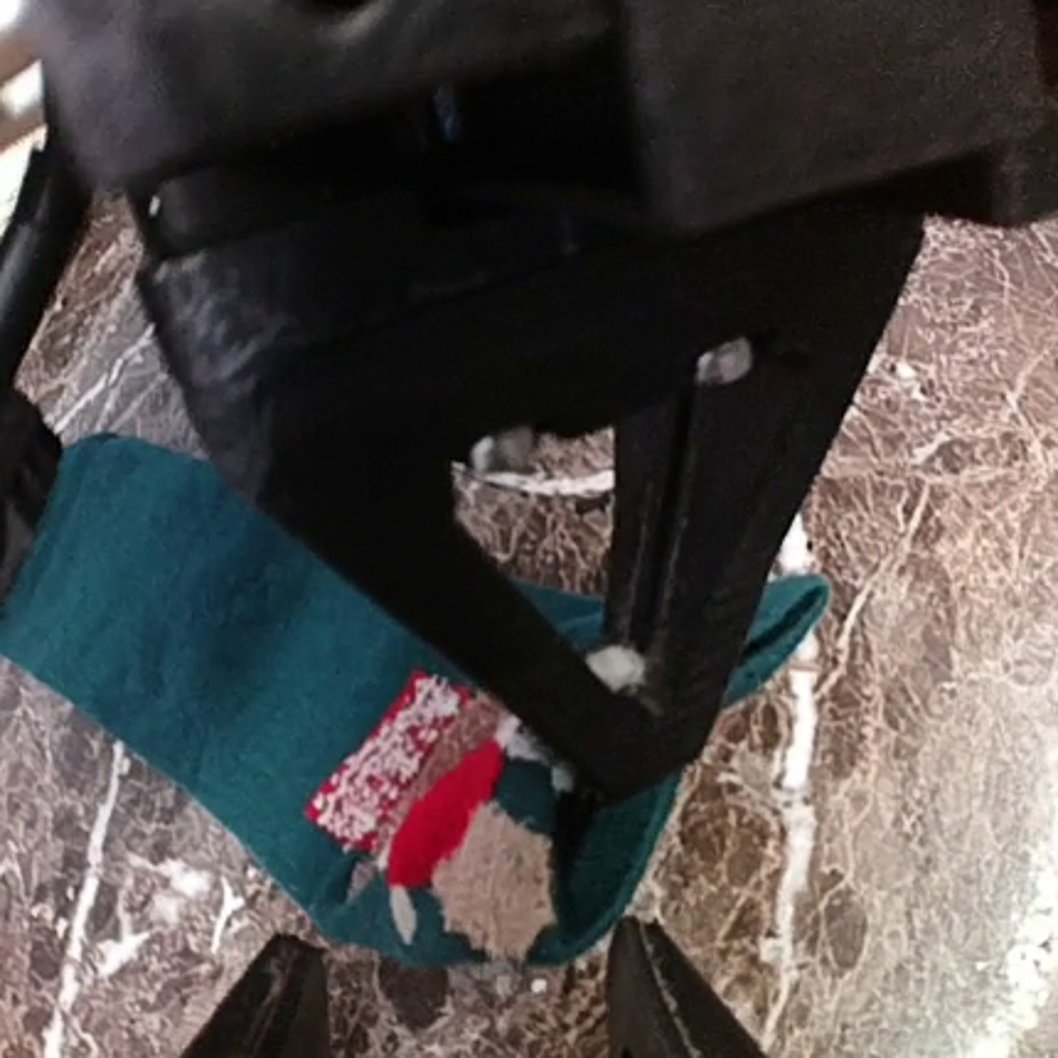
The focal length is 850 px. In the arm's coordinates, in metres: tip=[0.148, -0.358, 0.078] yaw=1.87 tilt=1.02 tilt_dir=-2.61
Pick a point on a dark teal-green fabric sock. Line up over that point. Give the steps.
Dark teal-green fabric sock: at (163, 604)
Spot straight below the gripper: (473, 961)
Error right in the image ≈ -0.112 m
Error up in the image ≈ 0.098 m
Image right, in the arm's axes = (cos(yaw), sin(yaw)) = (cos(1.87), sin(1.87)) = (-0.295, 0.956)
Image up, in the arm's axes = (-sin(yaw), cos(yaw)) = (-0.956, -0.295)
Move = error right × image right + error up × image up = -0.112 × (-0.295, 0.956) + 0.098 × (-0.956, -0.295) = (-0.061, -0.136) m
New position = tip + move = (0.148, -0.358) + (-0.061, -0.136) = (0.087, -0.494) m
Length of the move = √((-0.061)² + (-0.136)²) = 0.149 m
Lined up already (within 0.02 m)? 0.149 ≥ 0.02, so no
